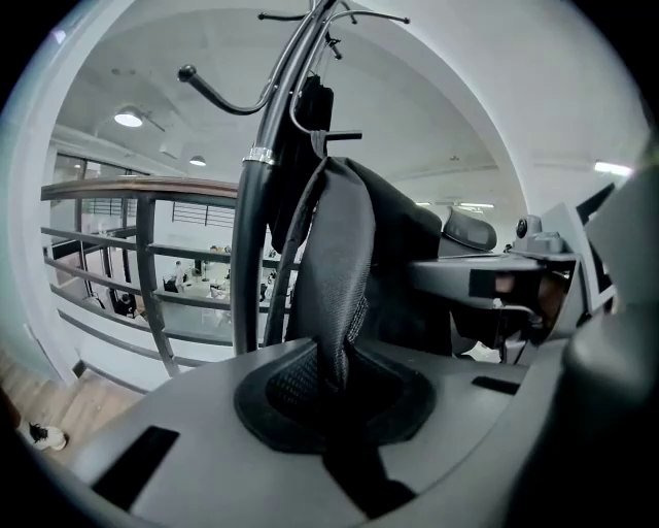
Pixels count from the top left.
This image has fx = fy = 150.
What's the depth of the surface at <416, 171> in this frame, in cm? Close to 388.4 cm.
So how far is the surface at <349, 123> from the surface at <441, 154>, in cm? roughly 228.6 cm
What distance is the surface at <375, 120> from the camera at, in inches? Approximately 98.7 in.
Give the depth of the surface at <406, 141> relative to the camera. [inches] About 113.4 in.
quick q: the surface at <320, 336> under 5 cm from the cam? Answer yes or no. No.
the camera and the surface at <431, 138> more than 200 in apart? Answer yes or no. No.
